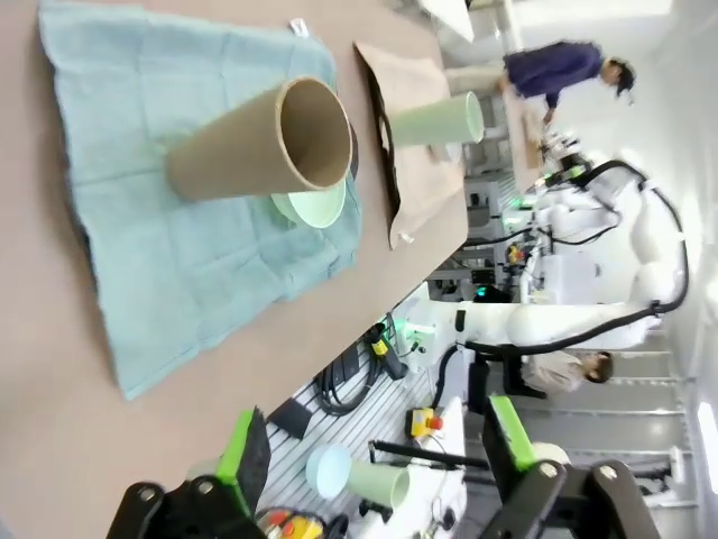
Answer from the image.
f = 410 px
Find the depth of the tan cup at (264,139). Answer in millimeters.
The z-distance from the camera to the tan cup at (264,139) is 257 millimeters.

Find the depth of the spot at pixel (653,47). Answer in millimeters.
The z-distance from the camera to the spot at pixel (653,47) is 2847 millimeters.

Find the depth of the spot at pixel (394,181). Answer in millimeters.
The z-distance from the camera to the spot at pixel (394,181) is 710 millimeters.

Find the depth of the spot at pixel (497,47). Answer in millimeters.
The z-distance from the camera to the spot at pixel (497,47) is 3341 millimeters.

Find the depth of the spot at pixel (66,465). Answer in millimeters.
The z-distance from the camera to the spot at pixel (66,465) is 253 millimeters.

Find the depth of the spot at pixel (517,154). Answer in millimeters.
The z-distance from the camera to the spot at pixel (517,154) is 2076 millimeters.

